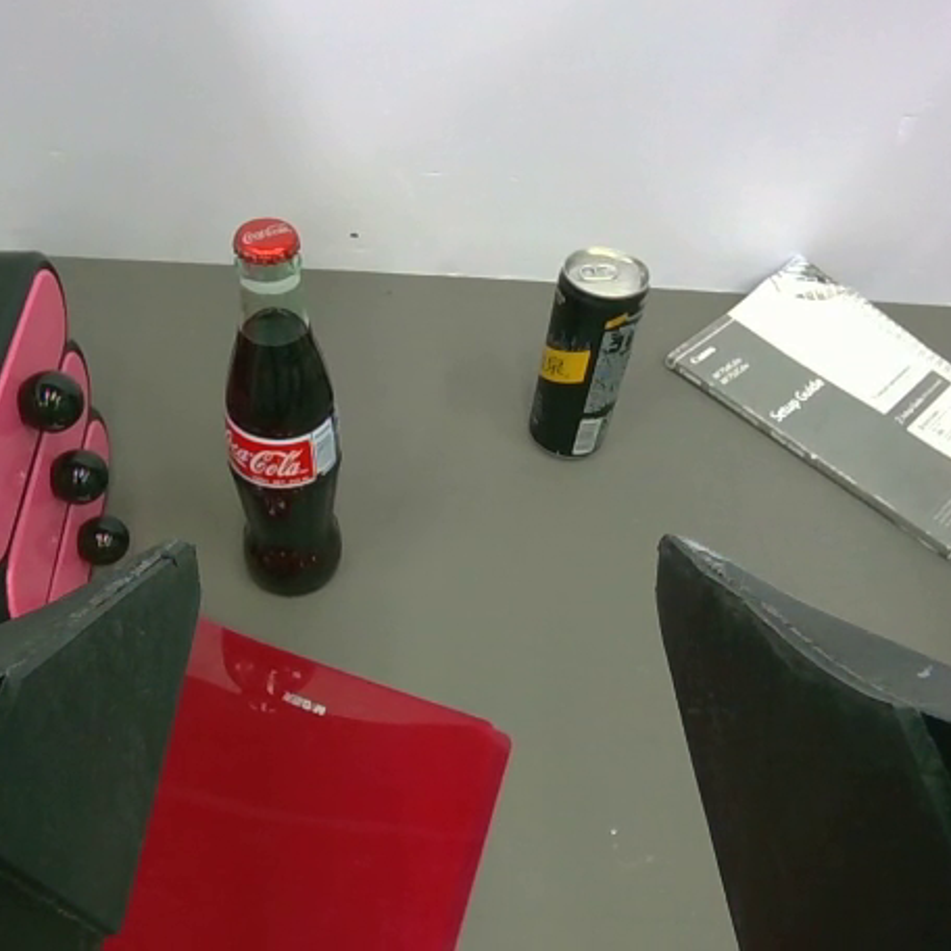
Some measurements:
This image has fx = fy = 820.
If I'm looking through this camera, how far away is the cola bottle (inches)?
15.1 inches.
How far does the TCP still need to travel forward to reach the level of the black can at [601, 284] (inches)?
12.5 inches.
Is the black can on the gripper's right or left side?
Right.
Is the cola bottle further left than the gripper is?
Yes.
